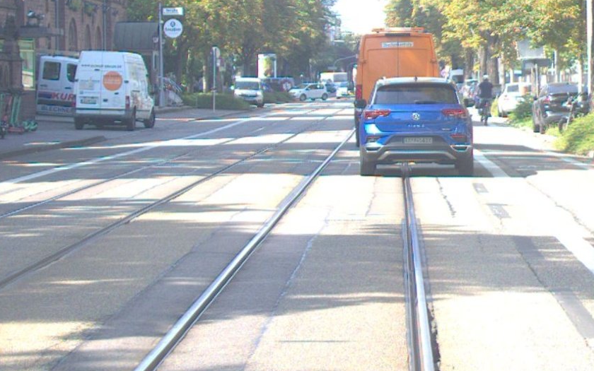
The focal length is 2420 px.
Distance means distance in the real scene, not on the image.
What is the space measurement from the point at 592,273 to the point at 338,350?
18.9ft

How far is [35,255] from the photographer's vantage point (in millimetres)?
20346

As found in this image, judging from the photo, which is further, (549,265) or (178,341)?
(549,265)

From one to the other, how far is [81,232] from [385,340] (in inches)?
390

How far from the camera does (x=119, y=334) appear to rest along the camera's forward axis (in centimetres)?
1417

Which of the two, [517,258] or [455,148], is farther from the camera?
[455,148]

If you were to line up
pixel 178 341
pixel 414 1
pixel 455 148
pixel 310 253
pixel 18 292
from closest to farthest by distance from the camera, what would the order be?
1. pixel 178 341
2. pixel 18 292
3. pixel 310 253
4. pixel 455 148
5. pixel 414 1

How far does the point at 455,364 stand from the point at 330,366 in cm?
81

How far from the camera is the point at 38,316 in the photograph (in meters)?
15.1

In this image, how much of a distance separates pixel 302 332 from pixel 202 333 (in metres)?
0.66

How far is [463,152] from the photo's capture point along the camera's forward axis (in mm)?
36801

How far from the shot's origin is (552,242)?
2179 cm

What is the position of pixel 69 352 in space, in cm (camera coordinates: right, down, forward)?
(-124, 90, 1334)

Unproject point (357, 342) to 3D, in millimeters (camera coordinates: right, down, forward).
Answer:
(338, 875, 13602)

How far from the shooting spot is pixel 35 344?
1372 cm

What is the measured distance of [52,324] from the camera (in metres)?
14.6

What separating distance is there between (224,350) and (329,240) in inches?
337

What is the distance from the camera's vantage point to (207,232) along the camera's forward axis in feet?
75.6

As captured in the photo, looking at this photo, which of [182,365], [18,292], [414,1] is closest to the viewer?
[182,365]

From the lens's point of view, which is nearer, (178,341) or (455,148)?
(178,341)

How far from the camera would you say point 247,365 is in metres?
12.5

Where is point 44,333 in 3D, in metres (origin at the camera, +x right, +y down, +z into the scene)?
(-1.46, 0.85, 14.21)

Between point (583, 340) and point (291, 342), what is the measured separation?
5.48 ft
